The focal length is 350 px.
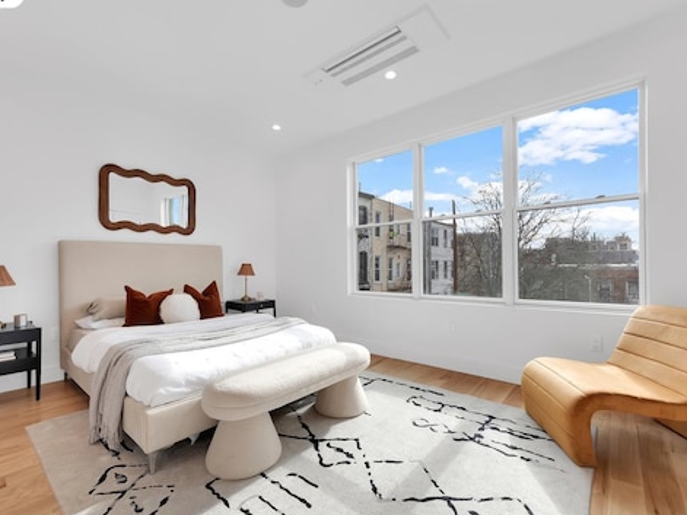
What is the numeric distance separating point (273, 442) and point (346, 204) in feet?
10.2

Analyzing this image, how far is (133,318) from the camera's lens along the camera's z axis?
3.12m

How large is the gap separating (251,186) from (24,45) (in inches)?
105

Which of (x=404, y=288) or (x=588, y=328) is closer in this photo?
(x=588, y=328)

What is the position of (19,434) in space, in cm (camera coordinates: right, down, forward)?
(-215, 117, 222)

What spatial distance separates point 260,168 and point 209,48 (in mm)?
2365

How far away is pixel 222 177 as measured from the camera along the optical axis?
459cm

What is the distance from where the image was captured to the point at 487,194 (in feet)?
11.7

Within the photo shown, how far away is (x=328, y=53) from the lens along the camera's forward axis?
2887mm

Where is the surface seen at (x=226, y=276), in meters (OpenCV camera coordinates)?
(-1.58, 0.26, 4.64)

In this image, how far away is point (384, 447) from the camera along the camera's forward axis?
211cm

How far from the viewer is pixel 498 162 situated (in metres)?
3.48

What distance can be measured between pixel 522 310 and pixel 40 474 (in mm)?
3602

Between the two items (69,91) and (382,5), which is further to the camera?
(69,91)

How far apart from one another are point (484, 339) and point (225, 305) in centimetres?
313

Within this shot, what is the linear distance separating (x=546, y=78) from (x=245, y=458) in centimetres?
369

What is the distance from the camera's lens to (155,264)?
3.77 metres

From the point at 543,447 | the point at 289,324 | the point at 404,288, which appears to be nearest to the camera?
the point at 543,447

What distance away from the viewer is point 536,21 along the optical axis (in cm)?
257

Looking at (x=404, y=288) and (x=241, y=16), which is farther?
(x=404, y=288)

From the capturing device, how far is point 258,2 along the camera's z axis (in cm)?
231

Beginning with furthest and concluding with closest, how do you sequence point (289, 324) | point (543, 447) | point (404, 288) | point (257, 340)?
point (404, 288)
point (289, 324)
point (257, 340)
point (543, 447)

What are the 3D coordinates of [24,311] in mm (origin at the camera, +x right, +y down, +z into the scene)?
(-2867, 486, 3017)
